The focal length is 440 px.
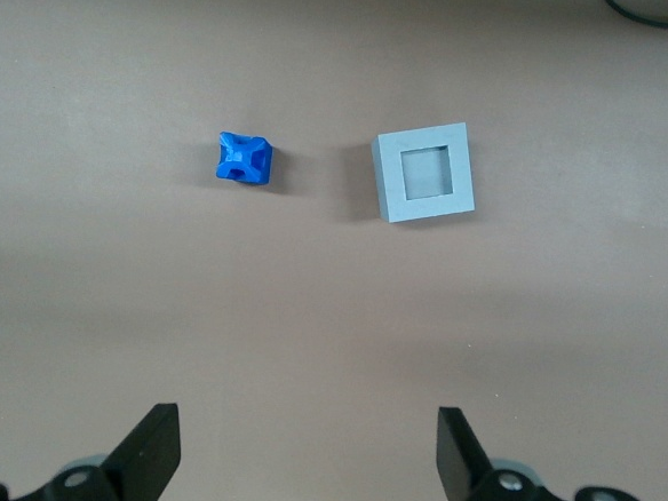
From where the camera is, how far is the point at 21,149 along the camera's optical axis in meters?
0.512

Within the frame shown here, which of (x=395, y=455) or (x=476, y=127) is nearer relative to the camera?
(x=476, y=127)

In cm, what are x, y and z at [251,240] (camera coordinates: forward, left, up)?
(53.3, 9.9, 1.2)

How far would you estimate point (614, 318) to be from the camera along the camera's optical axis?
55.5 cm

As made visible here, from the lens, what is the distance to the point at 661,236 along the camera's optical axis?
544mm

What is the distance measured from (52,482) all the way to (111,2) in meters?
0.551

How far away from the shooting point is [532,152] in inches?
20.78

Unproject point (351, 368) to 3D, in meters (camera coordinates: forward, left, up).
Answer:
(0.554, -0.022, -0.149)

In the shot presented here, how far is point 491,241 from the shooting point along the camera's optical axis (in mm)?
539

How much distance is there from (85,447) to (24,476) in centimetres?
8.4

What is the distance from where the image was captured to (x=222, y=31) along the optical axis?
50.3 cm

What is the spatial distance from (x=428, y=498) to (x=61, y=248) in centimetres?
56.0

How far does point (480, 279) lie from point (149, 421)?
482 millimetres

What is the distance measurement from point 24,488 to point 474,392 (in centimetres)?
58.5

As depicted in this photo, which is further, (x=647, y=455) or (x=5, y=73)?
(x=647, y=455)

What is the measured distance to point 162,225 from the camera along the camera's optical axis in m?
0.528

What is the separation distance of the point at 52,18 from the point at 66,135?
5.00 inches

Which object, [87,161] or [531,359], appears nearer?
[87,161]

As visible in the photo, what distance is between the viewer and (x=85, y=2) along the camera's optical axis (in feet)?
1.625

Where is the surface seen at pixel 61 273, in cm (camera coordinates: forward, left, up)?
(53.0, 32.7, -2.8)

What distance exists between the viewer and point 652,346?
561 mm
